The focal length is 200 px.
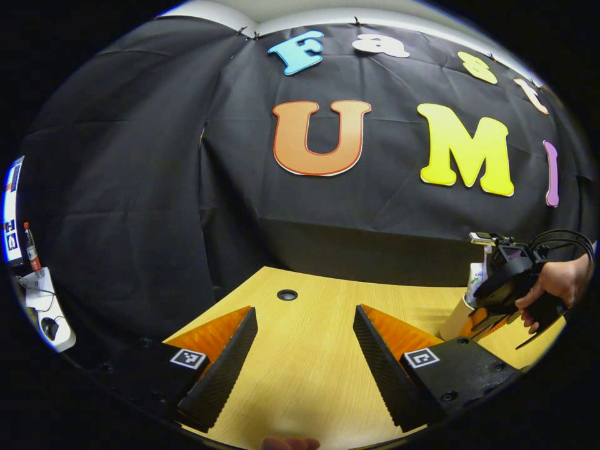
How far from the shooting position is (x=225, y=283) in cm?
69.8

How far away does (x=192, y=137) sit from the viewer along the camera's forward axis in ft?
1.702

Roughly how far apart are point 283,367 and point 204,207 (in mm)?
562

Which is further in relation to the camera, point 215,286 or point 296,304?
point 215,286

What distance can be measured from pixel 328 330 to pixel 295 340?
6.6 cm

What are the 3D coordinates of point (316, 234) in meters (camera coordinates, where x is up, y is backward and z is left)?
(-0.030, -0.572, -0.048)

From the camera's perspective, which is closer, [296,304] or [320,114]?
[296,304]

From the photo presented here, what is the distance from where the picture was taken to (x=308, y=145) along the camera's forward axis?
0.550 metres

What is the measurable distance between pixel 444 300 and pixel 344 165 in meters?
0.523

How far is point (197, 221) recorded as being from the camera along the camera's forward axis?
57.5 cm

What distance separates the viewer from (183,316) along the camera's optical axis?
543mm

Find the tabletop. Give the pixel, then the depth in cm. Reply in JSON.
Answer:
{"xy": [310, 375], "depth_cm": 20.6}

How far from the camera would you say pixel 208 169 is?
579mm

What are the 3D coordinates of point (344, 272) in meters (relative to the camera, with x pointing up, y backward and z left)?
(-0.165, -0.574, -0.135)

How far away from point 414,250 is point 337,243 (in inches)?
8.99

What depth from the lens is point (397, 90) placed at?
1.469 feet

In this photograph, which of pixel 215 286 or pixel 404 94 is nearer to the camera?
pixel 404 94

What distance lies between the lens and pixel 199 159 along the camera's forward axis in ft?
1.838
